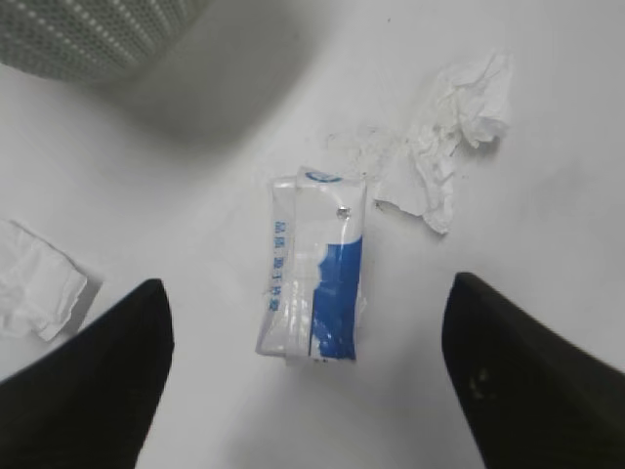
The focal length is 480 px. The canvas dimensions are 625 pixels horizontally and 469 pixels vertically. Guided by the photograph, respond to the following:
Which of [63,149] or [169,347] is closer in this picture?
[169,347]

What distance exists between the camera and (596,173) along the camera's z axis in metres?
0.271

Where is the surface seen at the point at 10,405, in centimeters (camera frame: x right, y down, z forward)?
(-4.4, 2.7, 6.9)

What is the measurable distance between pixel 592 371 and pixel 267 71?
0.774 ft

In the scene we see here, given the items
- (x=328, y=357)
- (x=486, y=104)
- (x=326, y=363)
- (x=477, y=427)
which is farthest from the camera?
(x=326, y=363)

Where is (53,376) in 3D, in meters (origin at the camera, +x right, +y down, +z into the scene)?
(-0.042, 0.026, 0.077)

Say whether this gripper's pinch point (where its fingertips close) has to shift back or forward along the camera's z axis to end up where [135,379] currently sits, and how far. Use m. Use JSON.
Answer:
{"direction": "back", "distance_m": 0.023}

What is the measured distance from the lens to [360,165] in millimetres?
272

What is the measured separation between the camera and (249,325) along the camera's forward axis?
267 millimetres

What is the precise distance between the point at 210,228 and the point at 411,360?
0.134 meters

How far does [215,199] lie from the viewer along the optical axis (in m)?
0.271

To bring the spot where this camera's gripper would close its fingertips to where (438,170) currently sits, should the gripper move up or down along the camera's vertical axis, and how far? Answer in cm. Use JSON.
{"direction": "up", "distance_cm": 4.9}

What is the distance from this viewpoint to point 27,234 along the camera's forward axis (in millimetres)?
266

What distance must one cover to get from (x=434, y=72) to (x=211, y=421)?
0.231 m

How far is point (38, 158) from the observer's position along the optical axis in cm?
27.2

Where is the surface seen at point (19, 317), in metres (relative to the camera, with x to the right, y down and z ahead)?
(-0.152, 0.052, 0.249)

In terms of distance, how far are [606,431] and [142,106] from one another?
268 mm

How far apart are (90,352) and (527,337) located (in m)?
0.078

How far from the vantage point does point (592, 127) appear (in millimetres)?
272

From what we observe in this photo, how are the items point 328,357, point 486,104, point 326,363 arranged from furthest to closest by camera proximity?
point 326,363, point 486,104, point 328,357

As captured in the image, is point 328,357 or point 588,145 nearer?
point 328,357

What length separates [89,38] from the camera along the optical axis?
177 mm

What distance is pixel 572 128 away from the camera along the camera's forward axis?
0.894ft

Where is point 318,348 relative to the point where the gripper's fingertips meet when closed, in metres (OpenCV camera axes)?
(0.003, 0.020, 0.043)

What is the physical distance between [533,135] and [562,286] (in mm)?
86

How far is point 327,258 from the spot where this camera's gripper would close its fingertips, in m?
0.047
